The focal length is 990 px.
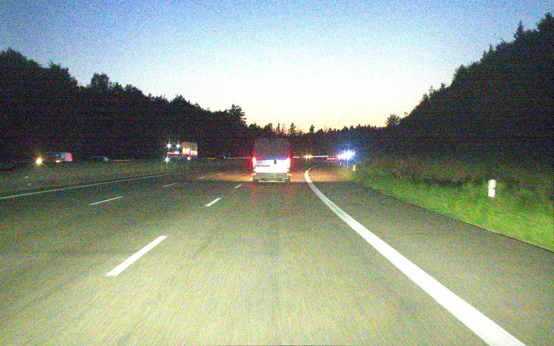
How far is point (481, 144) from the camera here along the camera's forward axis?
54278 millimetres

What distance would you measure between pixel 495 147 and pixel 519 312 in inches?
1606

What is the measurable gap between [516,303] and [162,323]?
3864mm

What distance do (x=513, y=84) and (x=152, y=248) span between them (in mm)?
57266

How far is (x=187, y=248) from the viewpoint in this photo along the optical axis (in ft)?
53.0

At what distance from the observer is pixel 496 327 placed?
9.02 m

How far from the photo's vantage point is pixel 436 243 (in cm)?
1779

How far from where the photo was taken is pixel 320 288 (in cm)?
1154

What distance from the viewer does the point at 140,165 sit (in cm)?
7010

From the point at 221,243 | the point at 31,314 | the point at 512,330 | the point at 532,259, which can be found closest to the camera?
the point at 512,330

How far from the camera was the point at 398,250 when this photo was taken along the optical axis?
16.3m

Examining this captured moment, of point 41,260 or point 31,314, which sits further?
point 41,260

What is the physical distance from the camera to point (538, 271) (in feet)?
44.5

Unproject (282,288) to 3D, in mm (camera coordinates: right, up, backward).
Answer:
(91, -1374, -11515)

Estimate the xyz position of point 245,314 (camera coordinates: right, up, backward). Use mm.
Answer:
(-289, -1397, -9586)

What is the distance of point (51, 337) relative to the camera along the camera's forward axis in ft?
27.2

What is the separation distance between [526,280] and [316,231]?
7.80 m

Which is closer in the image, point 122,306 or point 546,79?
point 122,306

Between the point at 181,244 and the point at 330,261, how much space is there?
3375 millimetres

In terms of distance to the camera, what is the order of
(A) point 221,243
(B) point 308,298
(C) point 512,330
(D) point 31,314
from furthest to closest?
(A) point 221,243, (B) point 308,298, (D) point 31,314, (C) point 512,330

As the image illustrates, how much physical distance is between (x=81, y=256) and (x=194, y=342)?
23.3 feet

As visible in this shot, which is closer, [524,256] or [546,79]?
[524,256]

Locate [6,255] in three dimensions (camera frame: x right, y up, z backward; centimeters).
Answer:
(-401, -128, -1474)
